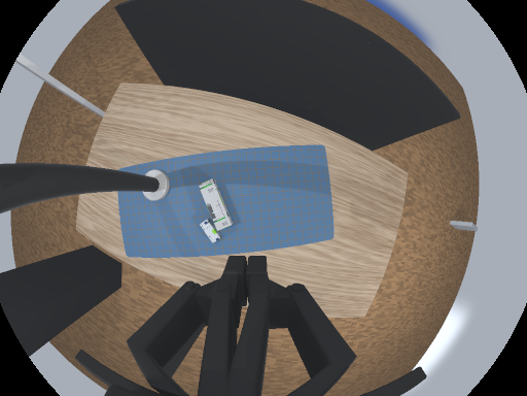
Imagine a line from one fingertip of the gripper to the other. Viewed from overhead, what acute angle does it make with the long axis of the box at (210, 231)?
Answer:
About 57 degrees
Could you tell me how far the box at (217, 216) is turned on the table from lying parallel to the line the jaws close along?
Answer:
About 68 degrees
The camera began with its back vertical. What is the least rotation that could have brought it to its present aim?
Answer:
About 84 degrees
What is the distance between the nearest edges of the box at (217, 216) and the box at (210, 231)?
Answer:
About 10 millimetres
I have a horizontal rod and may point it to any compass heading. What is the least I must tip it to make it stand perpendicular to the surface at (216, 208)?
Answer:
About 89 degrees
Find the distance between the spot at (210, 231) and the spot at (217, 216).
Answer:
About 55 millimetres
